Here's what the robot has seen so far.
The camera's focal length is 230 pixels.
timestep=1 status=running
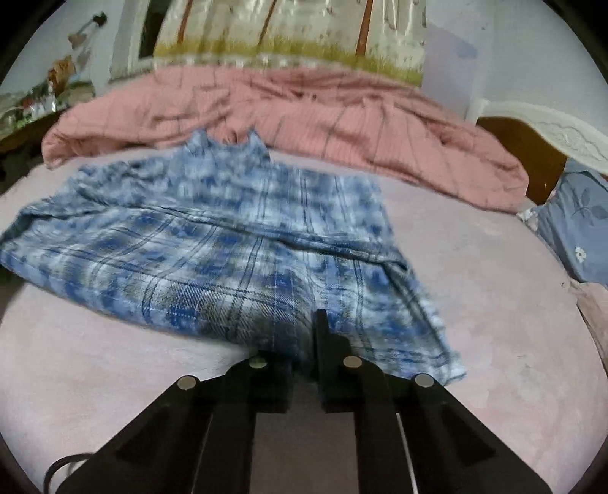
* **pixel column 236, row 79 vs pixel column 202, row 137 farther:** Pixel column 236, row 79
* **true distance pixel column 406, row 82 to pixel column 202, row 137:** 1000 mm
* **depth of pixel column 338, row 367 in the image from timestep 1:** 79 mm
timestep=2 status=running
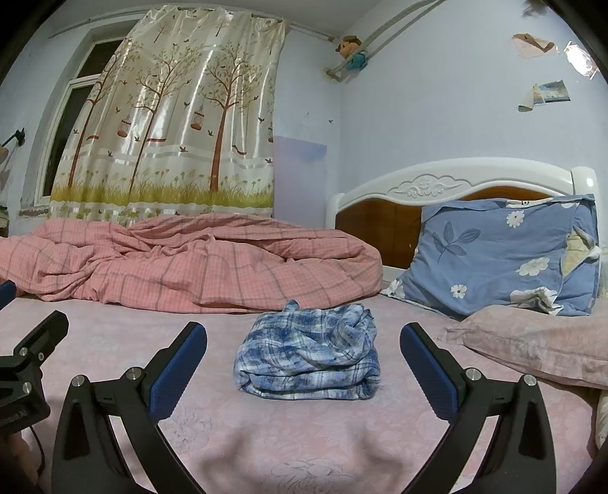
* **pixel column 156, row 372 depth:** 65 mm
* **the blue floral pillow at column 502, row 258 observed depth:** 469 mm
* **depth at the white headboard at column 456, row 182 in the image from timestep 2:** 719 mm
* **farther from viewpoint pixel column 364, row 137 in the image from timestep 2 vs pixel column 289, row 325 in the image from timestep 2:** Pixel column 364, row 137 in the image from timestep 2
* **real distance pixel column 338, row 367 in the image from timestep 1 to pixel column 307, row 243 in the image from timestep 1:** 137 mm
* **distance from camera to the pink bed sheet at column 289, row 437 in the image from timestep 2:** 187 mm
